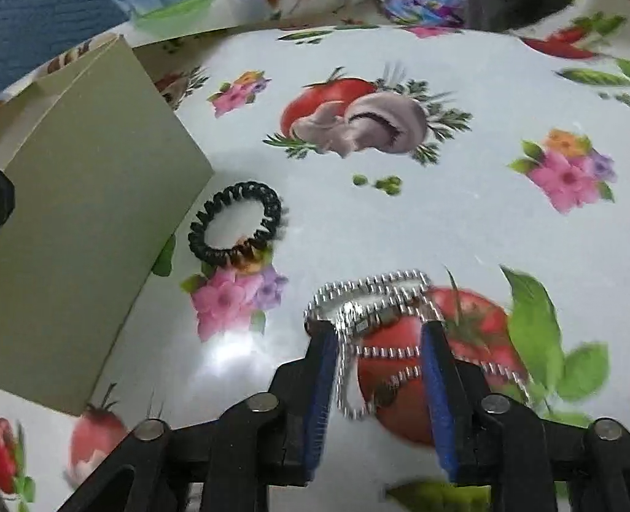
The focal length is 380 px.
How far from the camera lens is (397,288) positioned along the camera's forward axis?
15.7 cm

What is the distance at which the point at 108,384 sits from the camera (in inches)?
7.16

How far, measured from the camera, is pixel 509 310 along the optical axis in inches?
5.45

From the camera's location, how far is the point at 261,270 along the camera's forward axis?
0.599 feet

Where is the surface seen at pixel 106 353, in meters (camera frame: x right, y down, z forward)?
(-0.122, 0.057, 0.190)

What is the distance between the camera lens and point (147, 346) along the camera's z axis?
0.184m

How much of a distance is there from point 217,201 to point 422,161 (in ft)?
0.379

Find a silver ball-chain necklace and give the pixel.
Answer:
(369, 292)

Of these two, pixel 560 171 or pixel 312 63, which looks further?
pixel 312 63

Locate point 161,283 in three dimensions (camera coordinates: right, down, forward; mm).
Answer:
(-87, 16, 202)

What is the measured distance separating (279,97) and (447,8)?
95.4cm

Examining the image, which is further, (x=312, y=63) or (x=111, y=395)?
(x=312, y=63)

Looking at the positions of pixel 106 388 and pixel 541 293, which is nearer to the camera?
pixel 541 293

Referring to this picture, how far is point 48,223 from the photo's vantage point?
0.145 m

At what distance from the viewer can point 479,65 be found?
21.0 centimetres

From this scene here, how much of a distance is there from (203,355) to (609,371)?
178mm

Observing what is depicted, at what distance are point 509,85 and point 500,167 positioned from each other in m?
0.070

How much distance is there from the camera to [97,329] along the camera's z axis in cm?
18.3
